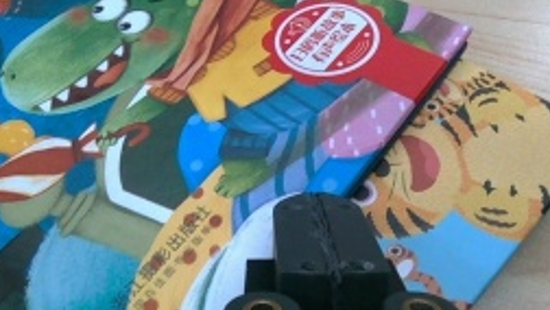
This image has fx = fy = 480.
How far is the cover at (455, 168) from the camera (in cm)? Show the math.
Actual span ~ 4.1 cm
Endpoints: (405, 129), (532, 228)
Span in the image = sqrt((532 - 405)**2 + (228 - 129)**2) = 161 px
Depth = focal length * actual span / span in the image = 480 * 4.1 / 161 = 12.2 cm
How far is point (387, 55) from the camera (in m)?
0.135
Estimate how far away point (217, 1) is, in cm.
15.6
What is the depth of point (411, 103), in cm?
12.7
